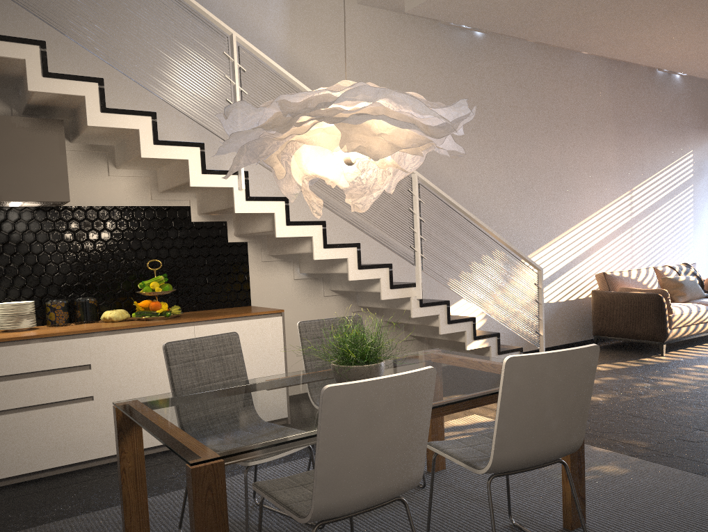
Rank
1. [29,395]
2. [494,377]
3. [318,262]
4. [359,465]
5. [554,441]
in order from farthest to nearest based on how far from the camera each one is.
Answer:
[318,262] > [29,395] > [494,377] > [554,441] > [359,465]

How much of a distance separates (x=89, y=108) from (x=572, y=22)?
4.69 meters

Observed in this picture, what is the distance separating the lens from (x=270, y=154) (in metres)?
2.80

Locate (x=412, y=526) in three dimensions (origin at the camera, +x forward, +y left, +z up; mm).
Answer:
(2096, -204, -906)

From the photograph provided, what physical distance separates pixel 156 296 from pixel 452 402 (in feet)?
9.05

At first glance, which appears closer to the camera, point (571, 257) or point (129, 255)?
point (129, 255)

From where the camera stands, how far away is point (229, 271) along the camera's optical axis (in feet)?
16.5

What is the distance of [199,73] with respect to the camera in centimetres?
395

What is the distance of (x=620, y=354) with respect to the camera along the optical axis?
6.91 meters

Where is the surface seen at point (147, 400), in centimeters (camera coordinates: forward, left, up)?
(257, 87, -57)

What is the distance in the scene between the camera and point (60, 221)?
14.3 feet

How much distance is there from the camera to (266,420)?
2173 mm

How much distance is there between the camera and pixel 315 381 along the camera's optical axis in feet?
9.14

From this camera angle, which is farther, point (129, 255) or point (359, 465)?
point (129, 255)

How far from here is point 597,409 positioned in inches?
184

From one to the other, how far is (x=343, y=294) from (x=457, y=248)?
1158mm

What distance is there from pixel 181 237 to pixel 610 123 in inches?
226

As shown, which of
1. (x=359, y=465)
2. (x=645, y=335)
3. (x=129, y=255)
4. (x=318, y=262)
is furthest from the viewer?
(x=645, y=335)

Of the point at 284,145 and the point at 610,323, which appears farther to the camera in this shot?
the point at 610,323

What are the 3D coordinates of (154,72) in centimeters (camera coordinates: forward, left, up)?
(380, 121, 116)

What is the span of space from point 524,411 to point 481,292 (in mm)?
3199

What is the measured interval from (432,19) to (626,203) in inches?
146

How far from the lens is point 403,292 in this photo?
4910mm
